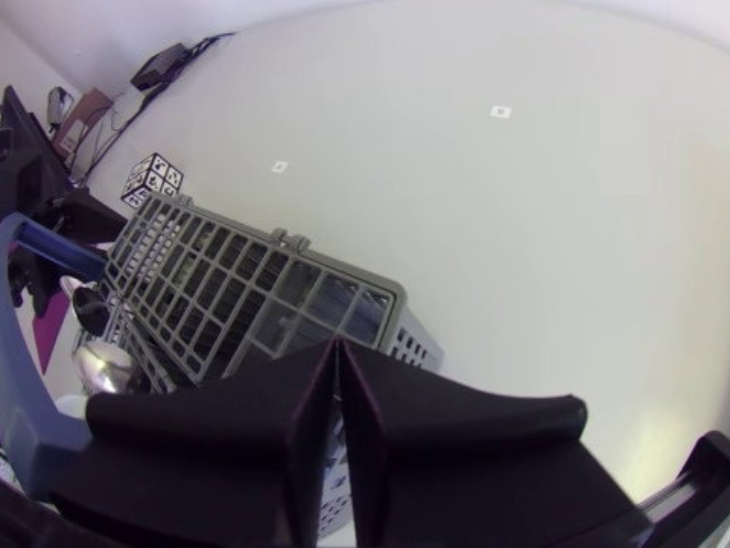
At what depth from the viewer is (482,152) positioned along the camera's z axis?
0.27m

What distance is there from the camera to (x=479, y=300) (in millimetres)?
222

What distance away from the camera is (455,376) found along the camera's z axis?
209 mm

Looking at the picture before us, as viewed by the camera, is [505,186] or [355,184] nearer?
[505,186]

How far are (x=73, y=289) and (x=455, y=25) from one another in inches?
19.30

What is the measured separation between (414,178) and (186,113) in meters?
0.51

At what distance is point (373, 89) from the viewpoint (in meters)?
0.35

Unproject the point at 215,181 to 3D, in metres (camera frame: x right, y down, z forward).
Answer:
(-0.188, -0.115, 0.396)

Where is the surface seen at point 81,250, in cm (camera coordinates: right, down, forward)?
(-20.7, -1.5, 19.1)

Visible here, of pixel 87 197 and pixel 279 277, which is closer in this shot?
pixel 279 277

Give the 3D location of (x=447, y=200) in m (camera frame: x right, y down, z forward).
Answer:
(0.065, -0.057, 0.261)

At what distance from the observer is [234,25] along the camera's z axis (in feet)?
2.09

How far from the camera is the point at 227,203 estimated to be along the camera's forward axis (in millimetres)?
366

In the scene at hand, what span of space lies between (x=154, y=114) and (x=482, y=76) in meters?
0.72

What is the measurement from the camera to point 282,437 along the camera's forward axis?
40 millimetres

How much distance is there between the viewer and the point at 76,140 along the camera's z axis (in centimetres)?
139.7

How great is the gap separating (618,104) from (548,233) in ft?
0.54

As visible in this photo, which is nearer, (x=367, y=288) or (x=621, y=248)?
(x=367, y=288)

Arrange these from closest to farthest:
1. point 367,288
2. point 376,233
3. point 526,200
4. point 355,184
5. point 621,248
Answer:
point 367,288 → point 621,248 → point 526,200 → point 376,233 → point 355,184

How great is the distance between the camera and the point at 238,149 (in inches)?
15.93

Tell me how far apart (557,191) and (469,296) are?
107mm

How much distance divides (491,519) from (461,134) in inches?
11.74

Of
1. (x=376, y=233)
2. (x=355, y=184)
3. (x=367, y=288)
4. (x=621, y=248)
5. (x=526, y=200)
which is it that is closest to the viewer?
(x=367, y=288)
